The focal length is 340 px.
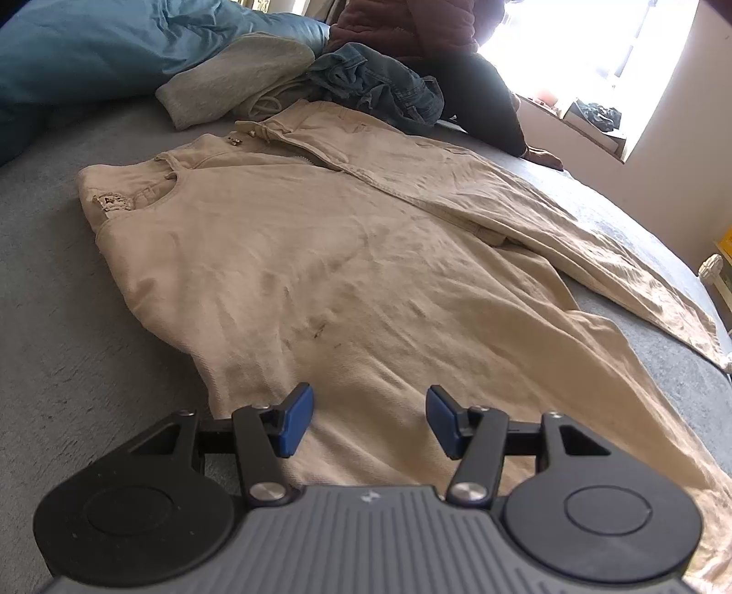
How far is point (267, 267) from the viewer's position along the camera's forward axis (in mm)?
183

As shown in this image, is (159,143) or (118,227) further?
(159,143)

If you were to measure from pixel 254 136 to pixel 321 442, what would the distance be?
12.67 inches

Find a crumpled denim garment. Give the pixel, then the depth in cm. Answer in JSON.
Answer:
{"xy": [380, 82], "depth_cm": 45.7}

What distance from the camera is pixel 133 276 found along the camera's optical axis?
0.497 ft

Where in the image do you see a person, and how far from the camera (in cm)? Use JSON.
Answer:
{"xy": [458, 69], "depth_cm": 56.0}

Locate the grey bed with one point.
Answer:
(69,297)

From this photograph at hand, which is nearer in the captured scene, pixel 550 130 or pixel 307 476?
pixel 307 476

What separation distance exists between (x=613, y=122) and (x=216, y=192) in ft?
6.403

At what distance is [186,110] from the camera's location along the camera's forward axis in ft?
1.014

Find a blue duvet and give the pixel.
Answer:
[92, 46]

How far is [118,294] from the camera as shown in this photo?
16.3cm

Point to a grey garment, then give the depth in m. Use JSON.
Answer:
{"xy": [229, 78], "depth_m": 0.321}

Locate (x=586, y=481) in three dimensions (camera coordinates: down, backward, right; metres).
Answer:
(0.036, -0.056, 0.047)

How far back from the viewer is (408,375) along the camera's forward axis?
0.574ft

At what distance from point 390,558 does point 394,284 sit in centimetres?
17.7

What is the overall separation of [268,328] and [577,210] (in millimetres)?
613

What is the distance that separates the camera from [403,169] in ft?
1.125

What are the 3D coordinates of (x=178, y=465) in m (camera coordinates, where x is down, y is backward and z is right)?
(0.033, -0.062, -0.042)

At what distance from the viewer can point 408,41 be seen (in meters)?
0.571

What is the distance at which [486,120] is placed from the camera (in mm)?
639
